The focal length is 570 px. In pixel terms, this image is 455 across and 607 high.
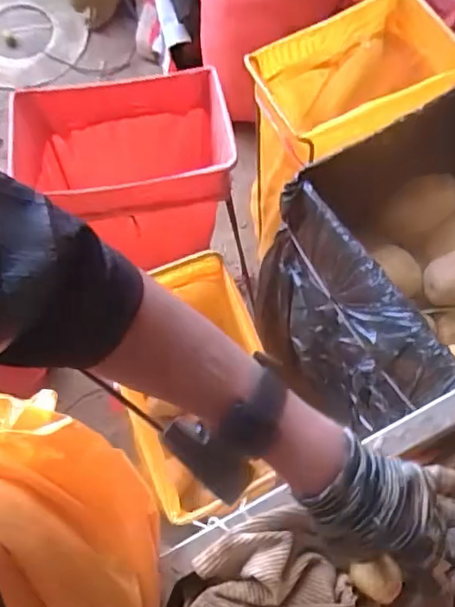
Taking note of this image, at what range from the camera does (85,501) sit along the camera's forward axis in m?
0.413

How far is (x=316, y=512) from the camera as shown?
0.365 m

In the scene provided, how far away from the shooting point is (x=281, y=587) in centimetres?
41.5

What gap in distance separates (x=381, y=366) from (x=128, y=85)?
606 millimetres

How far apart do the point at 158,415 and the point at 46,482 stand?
0.546 metres

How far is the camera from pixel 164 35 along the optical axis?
5.470 ft

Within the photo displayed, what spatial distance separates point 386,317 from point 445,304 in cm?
16.3

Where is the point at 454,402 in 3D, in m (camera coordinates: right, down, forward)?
(0.193, 0.089, 0.470)

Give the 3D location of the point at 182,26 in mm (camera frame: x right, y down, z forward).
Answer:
(-106, -645, 1598)

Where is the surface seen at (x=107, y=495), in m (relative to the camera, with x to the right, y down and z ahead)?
(-0.095, 0.156, 0.433)

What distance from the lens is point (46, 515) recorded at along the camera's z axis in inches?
14.80

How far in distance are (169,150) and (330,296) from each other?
50.6cm

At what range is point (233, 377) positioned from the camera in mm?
346

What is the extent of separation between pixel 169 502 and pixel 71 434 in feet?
0.866

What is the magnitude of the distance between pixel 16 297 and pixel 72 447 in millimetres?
199

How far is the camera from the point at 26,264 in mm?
291

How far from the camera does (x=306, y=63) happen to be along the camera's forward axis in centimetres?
103.8

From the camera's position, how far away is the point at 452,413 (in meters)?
0.464
